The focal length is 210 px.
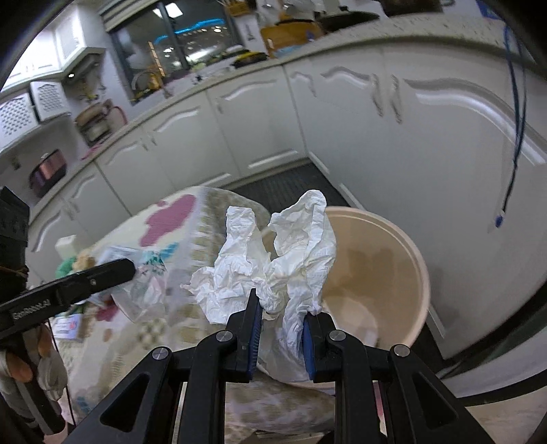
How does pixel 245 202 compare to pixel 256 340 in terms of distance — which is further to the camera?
pixel 245 202

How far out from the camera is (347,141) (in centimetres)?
65.8

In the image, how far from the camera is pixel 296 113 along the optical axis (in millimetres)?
1122

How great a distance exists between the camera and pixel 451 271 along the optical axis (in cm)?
33.0

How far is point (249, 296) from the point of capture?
0.108m

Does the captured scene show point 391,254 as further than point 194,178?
No

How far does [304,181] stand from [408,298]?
107.7cm

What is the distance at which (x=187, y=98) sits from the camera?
3.055 ft

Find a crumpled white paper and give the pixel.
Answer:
(275,263)

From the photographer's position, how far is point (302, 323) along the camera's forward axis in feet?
0.311

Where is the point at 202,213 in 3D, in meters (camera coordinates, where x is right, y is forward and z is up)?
(-0.115, 0.319, 0.046)

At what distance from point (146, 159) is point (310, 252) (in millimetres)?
1441

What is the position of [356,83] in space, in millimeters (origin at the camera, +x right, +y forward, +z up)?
(217, 411, 425)

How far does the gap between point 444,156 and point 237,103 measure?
3.715 ft

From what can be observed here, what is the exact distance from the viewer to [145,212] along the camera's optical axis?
392mm

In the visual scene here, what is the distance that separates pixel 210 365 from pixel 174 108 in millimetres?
1344

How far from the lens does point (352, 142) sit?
2.028 ft

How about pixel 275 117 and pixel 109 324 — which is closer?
pixel 109 324
